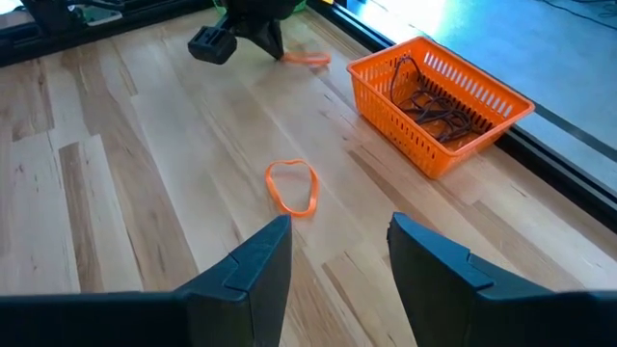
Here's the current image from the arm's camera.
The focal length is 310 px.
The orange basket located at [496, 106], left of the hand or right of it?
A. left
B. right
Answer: B
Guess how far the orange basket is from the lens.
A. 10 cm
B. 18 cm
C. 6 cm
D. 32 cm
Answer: D
